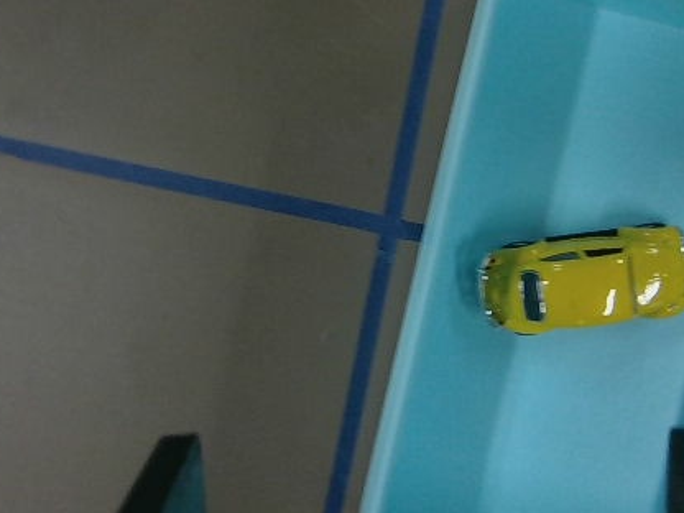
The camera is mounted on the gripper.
what's the side-to-side gap from the fingers to the car
A rough figure will do. Use a full sentence. Relative to the jaws, the side-to-side position of the car is 4 inches right.
Give the depth of the car relative to the camera. A rough figure will do. Use a full sentence. The distance between the camera and the car comes out to 15 inches.
